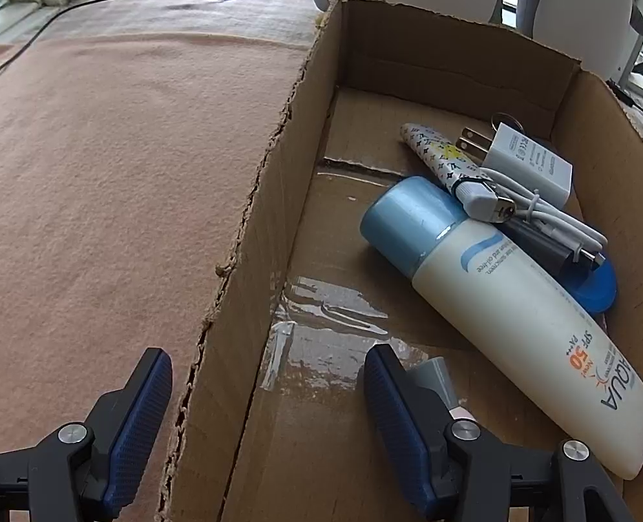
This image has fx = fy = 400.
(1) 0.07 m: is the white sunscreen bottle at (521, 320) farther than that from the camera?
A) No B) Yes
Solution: B
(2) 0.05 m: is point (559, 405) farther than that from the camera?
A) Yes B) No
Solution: A
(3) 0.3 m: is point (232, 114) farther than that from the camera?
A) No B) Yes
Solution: A
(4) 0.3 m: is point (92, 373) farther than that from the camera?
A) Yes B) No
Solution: B
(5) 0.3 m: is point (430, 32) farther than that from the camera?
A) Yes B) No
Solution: B
